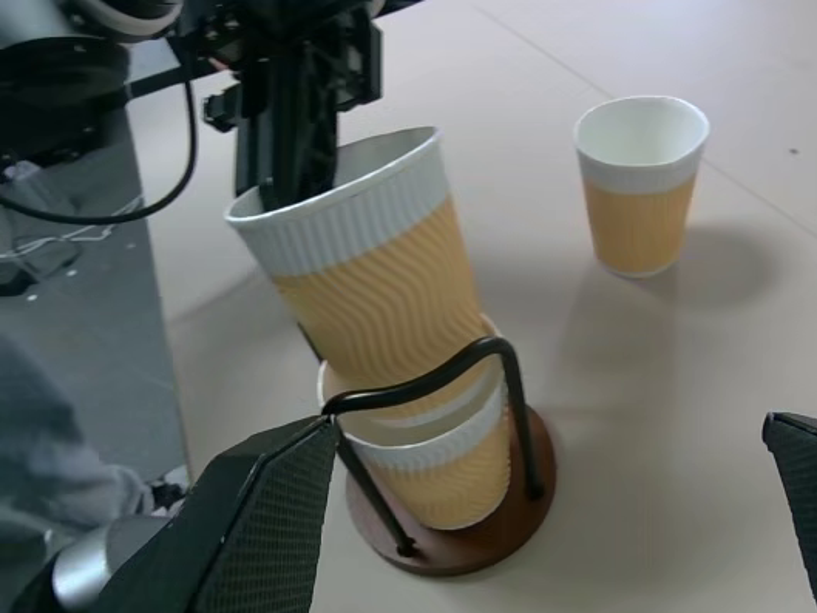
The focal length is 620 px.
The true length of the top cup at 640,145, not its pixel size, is 10.1 cm.
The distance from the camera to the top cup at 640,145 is 36.6 cm.
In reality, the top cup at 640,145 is 6.2 cm wide.
